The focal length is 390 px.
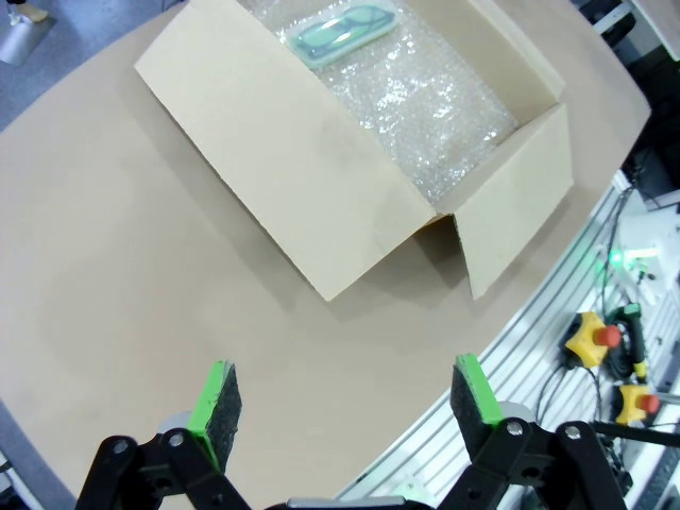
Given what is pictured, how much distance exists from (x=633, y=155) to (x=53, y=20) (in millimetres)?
3162

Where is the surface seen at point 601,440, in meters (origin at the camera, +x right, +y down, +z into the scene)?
(0.537, 0.367, 0.596)

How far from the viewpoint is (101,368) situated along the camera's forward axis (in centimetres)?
33.4

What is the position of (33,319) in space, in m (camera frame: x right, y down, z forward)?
(-0.330, 0.063, 0.320)

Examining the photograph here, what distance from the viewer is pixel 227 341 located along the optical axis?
14.53 inches

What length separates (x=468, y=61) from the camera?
46.2cm

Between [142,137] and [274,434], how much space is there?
0.349 meters

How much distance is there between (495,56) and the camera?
42.5 centimetres

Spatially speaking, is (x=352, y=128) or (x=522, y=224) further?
(x=522, y=224)

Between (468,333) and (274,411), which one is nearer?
(274,411)

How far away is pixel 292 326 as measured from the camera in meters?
0.386

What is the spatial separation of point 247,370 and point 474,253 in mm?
252

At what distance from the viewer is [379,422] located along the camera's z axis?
39.1 centimetres

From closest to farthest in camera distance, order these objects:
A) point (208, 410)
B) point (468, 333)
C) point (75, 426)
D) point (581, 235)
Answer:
1. point (208, 410)
2. point (75, 426)
3. point (468, 333)
4. point (581, 235)

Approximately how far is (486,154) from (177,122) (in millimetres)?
370

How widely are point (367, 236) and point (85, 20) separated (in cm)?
181.8

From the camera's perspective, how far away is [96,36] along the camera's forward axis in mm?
1229

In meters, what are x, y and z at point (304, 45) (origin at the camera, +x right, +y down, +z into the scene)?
(-0.041, -0.255, 0.406)

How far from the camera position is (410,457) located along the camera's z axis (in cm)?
52.3

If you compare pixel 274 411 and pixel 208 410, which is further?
pixel 274 411

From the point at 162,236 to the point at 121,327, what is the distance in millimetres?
103

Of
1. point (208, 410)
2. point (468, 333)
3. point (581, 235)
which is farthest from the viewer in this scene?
point (581, 235)

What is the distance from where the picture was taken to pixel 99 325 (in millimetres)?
339
